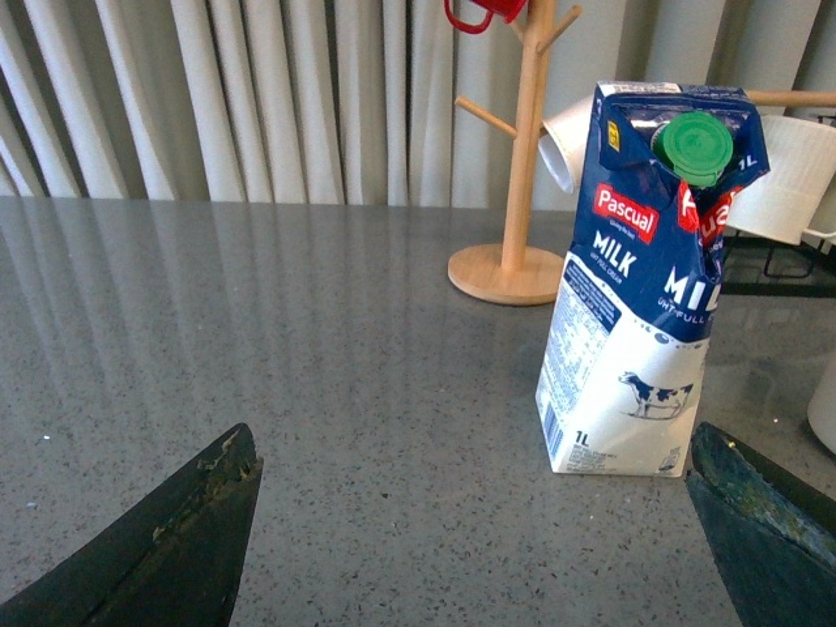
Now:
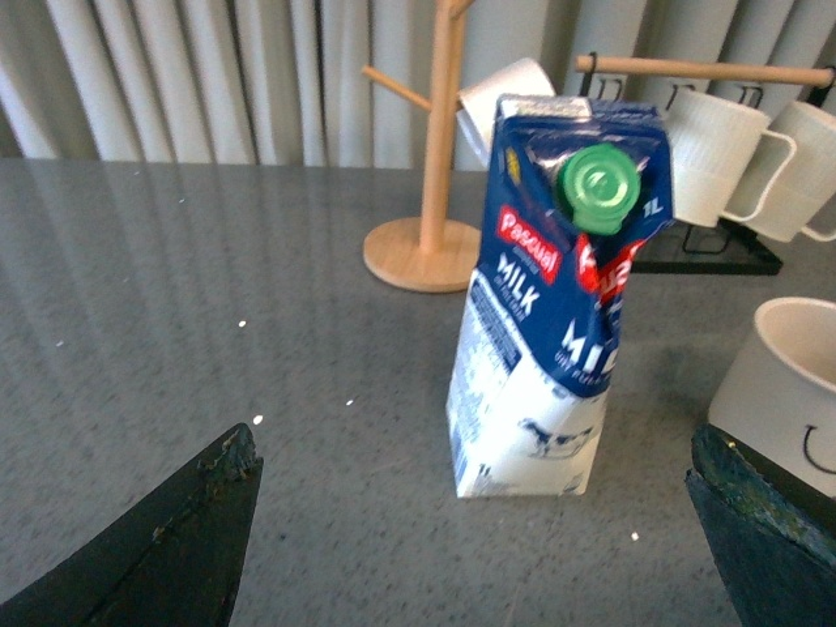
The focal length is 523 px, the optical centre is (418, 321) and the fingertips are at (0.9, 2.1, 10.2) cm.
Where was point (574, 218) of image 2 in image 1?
[674, 170]
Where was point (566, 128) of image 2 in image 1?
[661, 103]
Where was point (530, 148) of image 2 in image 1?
[629, 118]
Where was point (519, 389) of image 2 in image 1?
[619, 344]
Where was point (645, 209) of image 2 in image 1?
[740, 165]
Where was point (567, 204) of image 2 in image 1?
[667, 160]
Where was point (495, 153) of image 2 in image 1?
[593, 136]
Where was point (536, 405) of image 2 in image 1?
[637, 355]
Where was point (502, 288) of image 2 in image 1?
[598, 260]
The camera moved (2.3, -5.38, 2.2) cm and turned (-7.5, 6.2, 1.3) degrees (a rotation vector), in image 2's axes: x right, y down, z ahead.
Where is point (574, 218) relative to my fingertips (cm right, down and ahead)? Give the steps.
Same point in image 1: (674, 170)
Lens distortion: small
Without the rotation = (674, 170) rotated by (7.5, -6.2, -1.3) degrees = (613, 96)
Parallax in y = 96 - 218 = -122 px
Pixels from centre = 96 - 321 = -225 px
Depth = (focal length * move down - pixels from centre * move ahead) / parallax = (523 * (-5.38) - (-225) * 2.2) / (-122) = (-2813.74 - (-495)) / (-122) = -2318.74 / (-122) = 19.0 cm
Right of the camera = (x - centre x) * depth / focal length = (574 - 418) * 19.0 / 523 = 5.7 cm
Down from the camera = (y - centre y) * depth / focal length = (218 - 321) * 19.0 / 523 = -3.7 cm
From the fingertips = (right, down, depth) - fingertips = (5.7, -3.7, 19.0) - (0.9, 2.1, 10.2) = (4.8, -5.8, 8.8) cm
Would closing now pinch that exact spot? no
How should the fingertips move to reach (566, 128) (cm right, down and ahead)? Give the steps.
Same point in image 1: (661, 103)
Lens distortion: small
Without the rotation = (661, 103) rotated by (7.5, -6.2, -1.3) degrees = (603, 24)
Parallax in y = 24 - 128 = -104 px
Pixels from centre = 24 - 321 = -297 px
Depth = (focal length * move down - pixels from centre * move ahead) / parallax = (523 * (-5.38) - (-297) * 2.2) / (-104) = (-2813.74 - (-653.4)) / (-104) = -2160.34 / (-104) = 20.8 cm
Right of the camera = (x - centre x) * depth / focal length = (566 - 418) * 20.8 / 523 = 5.9 cm
Down from the camera = (y - centre y) * depth / focal length = (128 - 321) * 20.8 / 523 = -7.7 cm
From the fingertips = (right, down, depth) - fingertips = (5.9, -7.7, 20.8) - (0.9, 2.1, 10.2) = (5.0, -9.8, 10.6) cm
Would closing now pinch that exact spot? no
